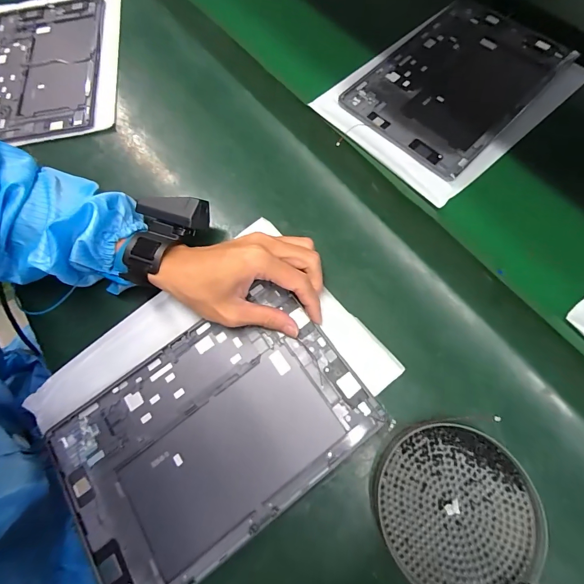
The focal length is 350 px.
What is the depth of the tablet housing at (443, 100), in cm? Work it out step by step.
Opposite edges: (339, 102), (575, 55)
Actual size ≈ 29.4 cm
Size in pixels = √((575 - 339)² + (102 - 55)²) = 241 px
Depth = focal length × actual size / size in pixels = 350 × 29.4 / 241 = 42.7 cm
